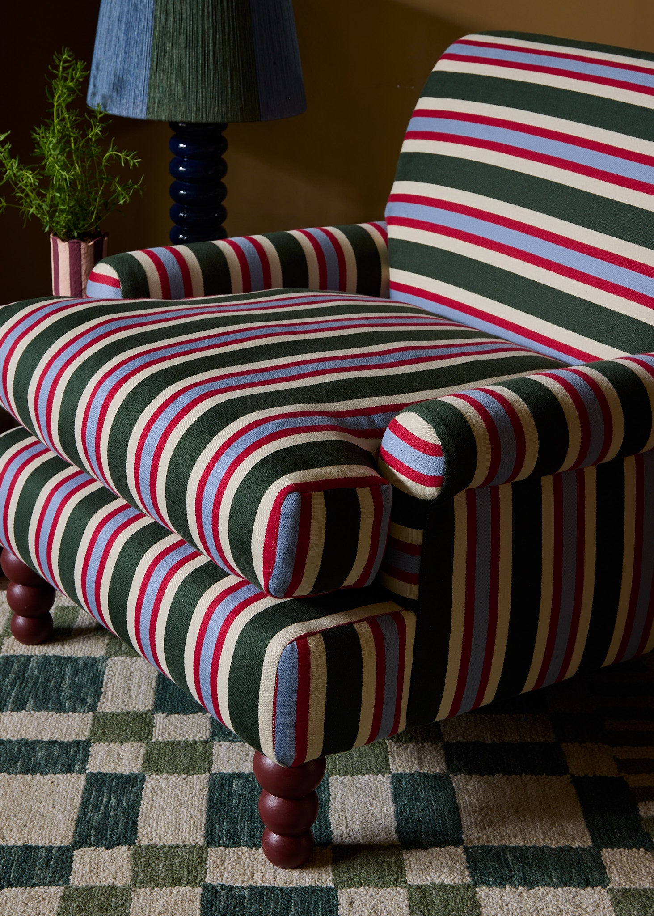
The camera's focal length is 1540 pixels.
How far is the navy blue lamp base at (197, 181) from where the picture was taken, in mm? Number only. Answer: 3417
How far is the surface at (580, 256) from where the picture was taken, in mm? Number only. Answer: 2806
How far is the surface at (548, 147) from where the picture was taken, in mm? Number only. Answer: 2892
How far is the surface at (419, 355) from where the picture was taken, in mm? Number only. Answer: 2648
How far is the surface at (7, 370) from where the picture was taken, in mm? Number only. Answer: 2677
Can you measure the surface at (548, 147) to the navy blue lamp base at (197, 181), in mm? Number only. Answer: 877
